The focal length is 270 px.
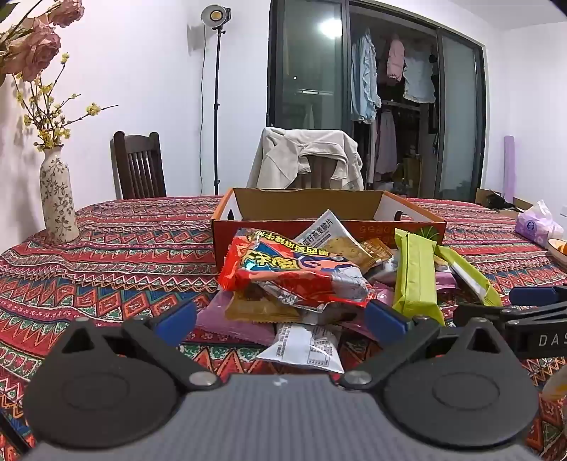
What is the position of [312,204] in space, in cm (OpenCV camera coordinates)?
(6.4, -6.5, 53.4)

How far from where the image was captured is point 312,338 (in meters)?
0.190

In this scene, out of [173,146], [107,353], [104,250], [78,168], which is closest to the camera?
[107,353]

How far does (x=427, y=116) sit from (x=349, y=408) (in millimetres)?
4319

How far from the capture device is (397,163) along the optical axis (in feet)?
11.542

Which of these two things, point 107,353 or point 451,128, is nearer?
point 107,353

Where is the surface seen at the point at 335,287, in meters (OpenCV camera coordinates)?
(0.043, 0.040, 0.205)

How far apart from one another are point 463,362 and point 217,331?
0.669ft

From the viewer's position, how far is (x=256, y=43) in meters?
1.638

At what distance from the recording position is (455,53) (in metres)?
1.773

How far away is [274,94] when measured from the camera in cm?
186.7

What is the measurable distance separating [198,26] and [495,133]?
3021 millimetres

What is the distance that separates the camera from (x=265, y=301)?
211 mm

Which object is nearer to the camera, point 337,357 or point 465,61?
point 337,357

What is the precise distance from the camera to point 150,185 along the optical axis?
1050 millimetres

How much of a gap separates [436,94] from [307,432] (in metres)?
3.565

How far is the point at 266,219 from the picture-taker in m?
0.537

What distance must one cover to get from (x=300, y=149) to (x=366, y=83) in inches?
68.63

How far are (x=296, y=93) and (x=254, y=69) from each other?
412 mm

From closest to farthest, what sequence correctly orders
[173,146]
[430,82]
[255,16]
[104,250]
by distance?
[104,250], [173,146], [255,16], [430,82]

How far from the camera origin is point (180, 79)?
134.8 centimetres

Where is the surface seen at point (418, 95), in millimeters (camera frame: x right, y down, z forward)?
(1638, -1674, 2531)

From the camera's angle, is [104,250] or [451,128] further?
[451,128]
